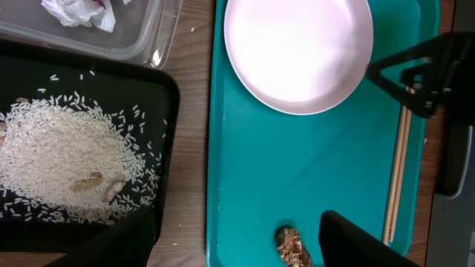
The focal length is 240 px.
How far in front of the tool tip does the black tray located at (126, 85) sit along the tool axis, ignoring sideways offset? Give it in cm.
About 18.3 centimetres.

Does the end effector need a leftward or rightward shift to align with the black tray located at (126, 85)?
Pretty sure it's left.

